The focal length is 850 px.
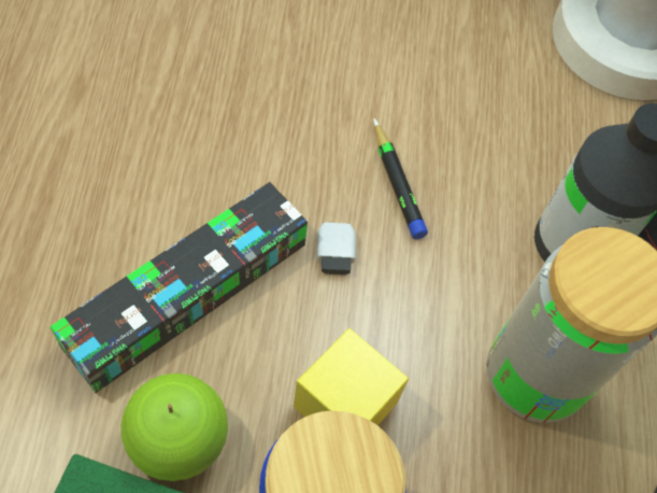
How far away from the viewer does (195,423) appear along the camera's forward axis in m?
0.513

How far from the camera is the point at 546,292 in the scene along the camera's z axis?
1.604ft

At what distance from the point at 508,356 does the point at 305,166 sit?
23.0 centimetres

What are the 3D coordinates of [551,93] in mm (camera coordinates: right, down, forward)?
(192, -132, 739)

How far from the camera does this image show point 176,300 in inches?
22.65

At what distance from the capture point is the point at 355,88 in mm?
724

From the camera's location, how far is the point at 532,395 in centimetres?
55.4

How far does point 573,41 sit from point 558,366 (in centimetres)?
34.0

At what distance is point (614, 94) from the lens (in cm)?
73.8

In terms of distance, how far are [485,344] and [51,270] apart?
0.320 m

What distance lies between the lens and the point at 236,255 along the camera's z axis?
59.6 centimetres

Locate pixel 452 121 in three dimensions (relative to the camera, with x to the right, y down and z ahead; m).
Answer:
(0.103, -0.105, 0.716)

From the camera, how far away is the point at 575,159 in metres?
0.586

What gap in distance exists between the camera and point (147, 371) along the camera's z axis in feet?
1.928

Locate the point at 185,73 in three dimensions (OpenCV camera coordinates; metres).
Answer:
(-0.120, -0.145, 0.717)
